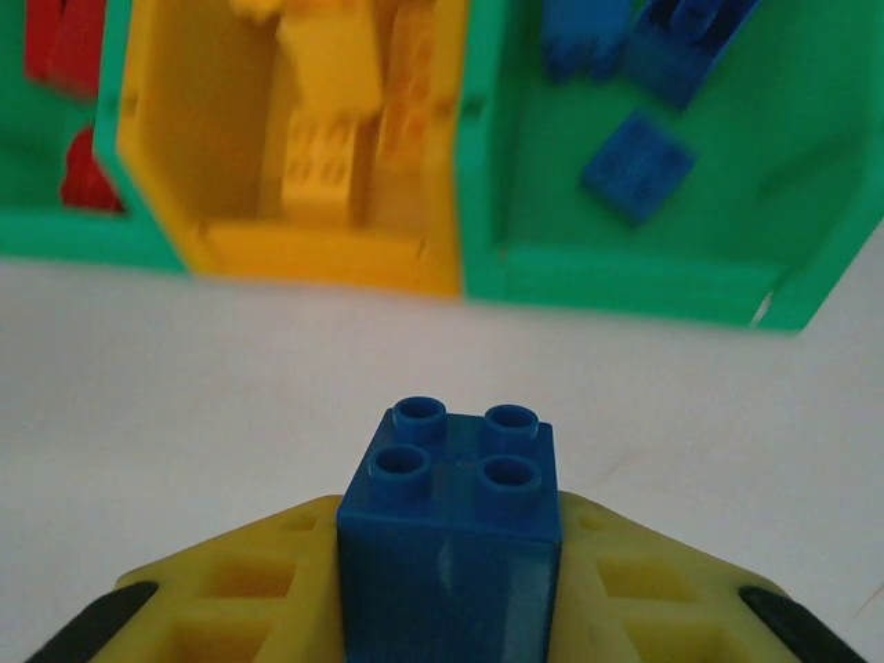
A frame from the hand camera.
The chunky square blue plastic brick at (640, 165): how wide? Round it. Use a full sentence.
The estimated width of the chunky square blue plastic brick at (640, 165) is 3 cm.
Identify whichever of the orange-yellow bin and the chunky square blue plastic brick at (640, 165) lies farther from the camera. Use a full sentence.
Checking the orange-yellow bin against the chunky square blue plastic brick at (640, 165), the farther from the camera turns out to be the orange-yellow bin.
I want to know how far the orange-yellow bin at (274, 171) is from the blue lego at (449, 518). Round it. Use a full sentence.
The orange-yellow bin at (274, 171) and the blue lego at (449, 518) sit about 23 cm from each other.
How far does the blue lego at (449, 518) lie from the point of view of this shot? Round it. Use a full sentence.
The distance between the camera and the blue lego at (449, 518) comes out to 8 cm.
